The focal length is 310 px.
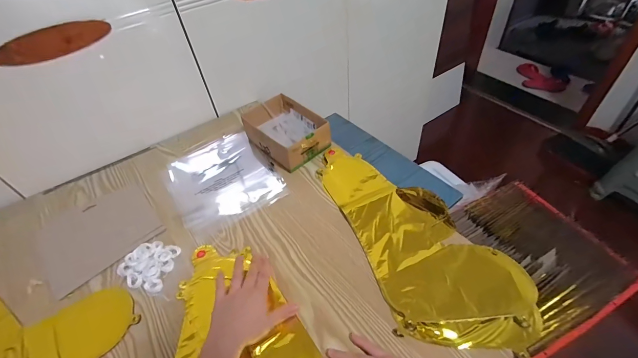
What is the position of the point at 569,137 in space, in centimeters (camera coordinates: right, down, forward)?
(138.1, -22.7, 169.1)

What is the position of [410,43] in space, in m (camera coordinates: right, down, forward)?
(0.431, -0.638, 1.440)

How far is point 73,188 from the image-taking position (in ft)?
2.27

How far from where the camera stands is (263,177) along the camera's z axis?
658mm

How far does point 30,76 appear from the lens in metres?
0.61

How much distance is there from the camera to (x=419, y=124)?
166.1 centimetres

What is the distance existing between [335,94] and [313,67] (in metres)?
0.11

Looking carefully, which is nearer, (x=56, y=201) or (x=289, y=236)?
(x=289, y=236)

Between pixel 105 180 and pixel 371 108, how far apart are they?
1.39m

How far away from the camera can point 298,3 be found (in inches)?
33.85

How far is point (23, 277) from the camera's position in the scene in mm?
543

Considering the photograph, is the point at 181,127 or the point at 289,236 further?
the point at 181,127

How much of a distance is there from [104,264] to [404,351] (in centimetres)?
52.6

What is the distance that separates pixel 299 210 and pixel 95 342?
1.217ft

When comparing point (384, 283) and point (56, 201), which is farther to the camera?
point (56, 201)

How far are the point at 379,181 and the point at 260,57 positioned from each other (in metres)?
0.56

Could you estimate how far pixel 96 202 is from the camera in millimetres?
659

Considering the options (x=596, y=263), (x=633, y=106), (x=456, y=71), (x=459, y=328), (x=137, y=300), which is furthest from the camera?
(x=456, y=71)

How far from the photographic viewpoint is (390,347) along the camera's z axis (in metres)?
0.42

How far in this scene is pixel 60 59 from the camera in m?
0.63

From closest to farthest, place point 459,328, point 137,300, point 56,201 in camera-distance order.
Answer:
1. point 459,328
2. point 137,300
3. point 56,201

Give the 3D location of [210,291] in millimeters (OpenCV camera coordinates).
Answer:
(-174, 180, 493)

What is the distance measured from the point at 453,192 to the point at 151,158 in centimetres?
67.9
